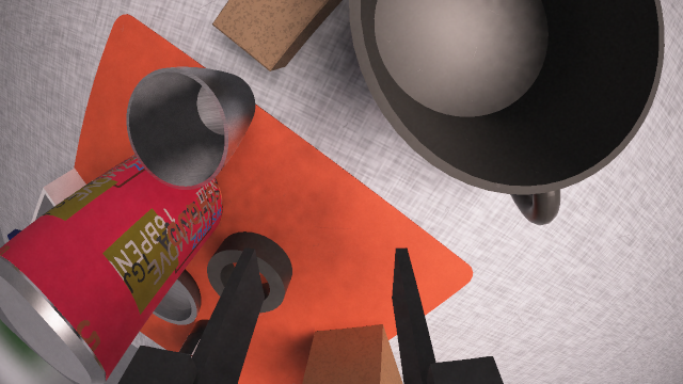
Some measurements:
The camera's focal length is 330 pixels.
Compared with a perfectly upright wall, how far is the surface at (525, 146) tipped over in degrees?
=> 1 degree
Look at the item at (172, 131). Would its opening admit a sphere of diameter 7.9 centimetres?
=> No
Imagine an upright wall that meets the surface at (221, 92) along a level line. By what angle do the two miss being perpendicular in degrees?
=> 85 degrees
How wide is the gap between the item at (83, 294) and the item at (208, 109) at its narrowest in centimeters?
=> 0.8 centimetres
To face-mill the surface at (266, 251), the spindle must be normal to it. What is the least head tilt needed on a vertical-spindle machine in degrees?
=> 90 degrees
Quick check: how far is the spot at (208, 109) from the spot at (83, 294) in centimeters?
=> 10.8 centimetres
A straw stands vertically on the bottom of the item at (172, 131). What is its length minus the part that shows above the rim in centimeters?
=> 4.5 centimetres
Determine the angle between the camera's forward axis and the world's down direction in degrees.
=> 27 degrees
